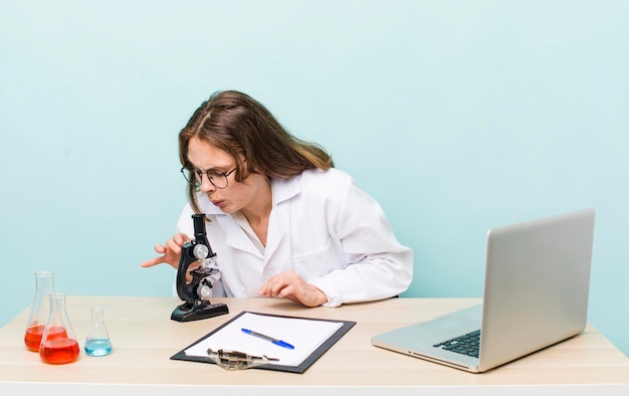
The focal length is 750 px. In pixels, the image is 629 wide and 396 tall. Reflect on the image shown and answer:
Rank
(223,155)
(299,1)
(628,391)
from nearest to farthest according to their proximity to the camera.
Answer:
(628,391)
(223,155)
(299,1)

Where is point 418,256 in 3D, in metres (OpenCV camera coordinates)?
(0.38, 0.22, 2.73)

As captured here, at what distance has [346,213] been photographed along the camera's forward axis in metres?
2.16

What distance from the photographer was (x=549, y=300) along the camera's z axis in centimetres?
152

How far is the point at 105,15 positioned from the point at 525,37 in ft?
4.85

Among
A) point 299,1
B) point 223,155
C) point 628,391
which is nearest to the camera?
point 628,391

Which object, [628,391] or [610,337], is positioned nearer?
[628,391]

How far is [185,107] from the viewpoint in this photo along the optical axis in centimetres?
269

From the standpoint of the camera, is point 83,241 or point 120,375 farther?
point 83,241

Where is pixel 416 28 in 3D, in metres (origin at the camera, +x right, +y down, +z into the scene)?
(0.35, -0.59, 2.59)

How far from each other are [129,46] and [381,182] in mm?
1024

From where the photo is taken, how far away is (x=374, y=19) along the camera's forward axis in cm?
259

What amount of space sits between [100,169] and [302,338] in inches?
55.4

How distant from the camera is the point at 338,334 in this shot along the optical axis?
65.5 inches

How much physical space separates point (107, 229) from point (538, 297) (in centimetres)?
179

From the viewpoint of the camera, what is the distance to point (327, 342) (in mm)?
1603

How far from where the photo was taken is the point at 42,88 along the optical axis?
271cm

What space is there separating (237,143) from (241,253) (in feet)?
1.19

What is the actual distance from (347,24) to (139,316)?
4.23ft

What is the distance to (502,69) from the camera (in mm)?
2602

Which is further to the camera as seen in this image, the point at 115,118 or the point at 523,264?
the point at 115,118

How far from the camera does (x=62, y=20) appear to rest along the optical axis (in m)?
2.67

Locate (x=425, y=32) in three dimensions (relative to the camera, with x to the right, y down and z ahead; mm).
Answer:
(385, -574, 2590)
